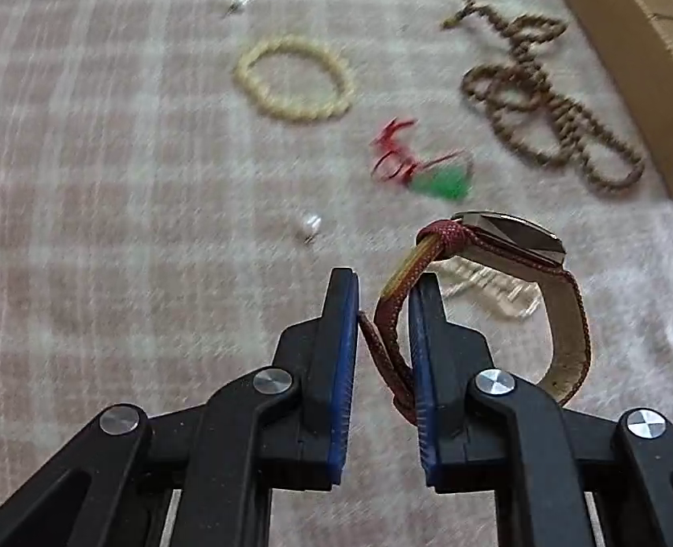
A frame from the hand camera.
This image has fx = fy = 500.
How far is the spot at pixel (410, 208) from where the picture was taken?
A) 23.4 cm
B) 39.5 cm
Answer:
A
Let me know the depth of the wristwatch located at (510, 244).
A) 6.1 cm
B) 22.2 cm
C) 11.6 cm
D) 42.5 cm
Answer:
C
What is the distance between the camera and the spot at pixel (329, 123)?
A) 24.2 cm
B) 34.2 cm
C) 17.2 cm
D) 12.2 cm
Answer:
A
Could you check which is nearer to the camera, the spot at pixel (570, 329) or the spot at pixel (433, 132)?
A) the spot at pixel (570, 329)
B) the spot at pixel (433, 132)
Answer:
A
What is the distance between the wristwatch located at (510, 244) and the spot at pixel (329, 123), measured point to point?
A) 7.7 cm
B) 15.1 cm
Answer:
B
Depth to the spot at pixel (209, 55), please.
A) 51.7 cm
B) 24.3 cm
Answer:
B
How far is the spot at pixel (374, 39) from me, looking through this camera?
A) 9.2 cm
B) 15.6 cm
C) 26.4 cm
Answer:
C
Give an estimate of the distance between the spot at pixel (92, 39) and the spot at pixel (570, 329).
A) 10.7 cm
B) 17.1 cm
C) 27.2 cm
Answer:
C
